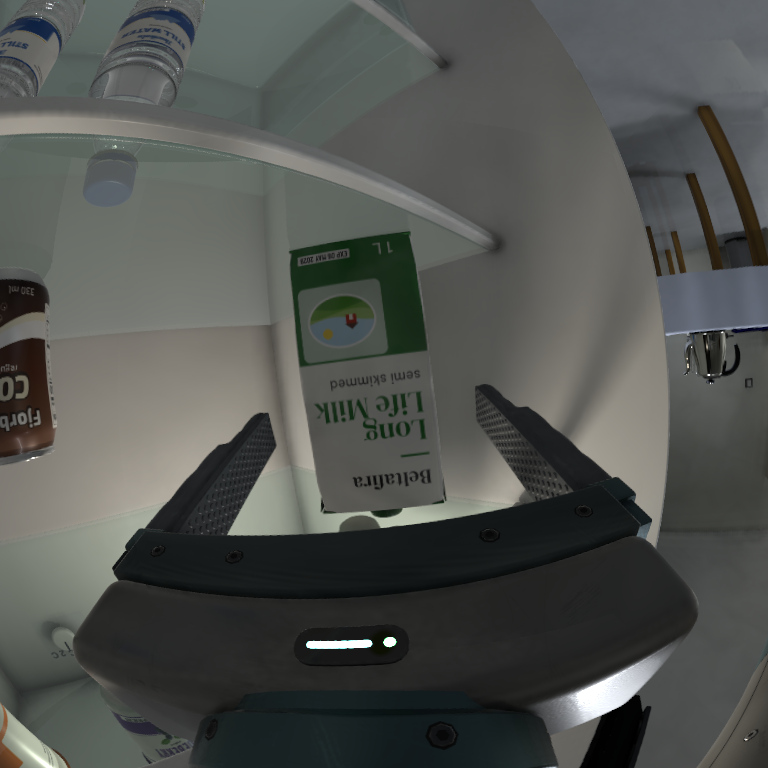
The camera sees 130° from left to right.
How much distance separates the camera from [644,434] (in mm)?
207

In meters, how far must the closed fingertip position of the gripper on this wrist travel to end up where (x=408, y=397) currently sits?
0.030

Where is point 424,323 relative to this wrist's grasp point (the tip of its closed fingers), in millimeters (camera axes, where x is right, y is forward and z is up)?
(34, 13, 61)

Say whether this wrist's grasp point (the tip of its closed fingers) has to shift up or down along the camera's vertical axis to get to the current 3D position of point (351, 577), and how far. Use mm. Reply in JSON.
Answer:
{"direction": "down", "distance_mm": 18}

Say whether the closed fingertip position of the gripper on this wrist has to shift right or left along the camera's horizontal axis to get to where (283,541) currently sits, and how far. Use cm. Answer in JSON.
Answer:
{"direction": "left", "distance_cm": 1.7}

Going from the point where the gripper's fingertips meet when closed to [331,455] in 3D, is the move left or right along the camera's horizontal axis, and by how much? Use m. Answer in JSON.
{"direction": "left", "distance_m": 0.029}

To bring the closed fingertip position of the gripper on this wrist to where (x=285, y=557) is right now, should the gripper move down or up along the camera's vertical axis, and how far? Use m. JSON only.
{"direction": "down", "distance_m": 0.018}

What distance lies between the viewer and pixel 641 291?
0.645ft

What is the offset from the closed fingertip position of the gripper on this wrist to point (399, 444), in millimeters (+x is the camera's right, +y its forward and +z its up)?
(17, 18, -20)

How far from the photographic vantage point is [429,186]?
305 millimetres

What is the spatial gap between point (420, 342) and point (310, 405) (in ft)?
0.280

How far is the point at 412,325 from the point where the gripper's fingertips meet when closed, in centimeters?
6.6

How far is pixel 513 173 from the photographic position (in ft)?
0.809

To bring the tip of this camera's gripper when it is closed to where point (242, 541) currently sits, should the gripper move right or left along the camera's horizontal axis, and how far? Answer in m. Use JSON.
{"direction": "left", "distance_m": 0.028}

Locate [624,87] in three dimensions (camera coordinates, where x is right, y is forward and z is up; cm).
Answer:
(71.1, 53.8, 87.6)

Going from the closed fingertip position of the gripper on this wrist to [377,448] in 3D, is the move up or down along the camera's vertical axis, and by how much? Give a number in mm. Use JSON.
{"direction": "down", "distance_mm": 23}

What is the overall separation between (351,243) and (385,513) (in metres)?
0.198

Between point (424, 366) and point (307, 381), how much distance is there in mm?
79

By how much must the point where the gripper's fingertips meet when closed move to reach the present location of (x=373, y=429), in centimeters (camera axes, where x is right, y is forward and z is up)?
(0.0, 1.8, -1.0)

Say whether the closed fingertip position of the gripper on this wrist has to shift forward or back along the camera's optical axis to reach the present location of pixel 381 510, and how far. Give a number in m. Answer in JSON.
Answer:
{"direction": "forward", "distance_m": 0.039}
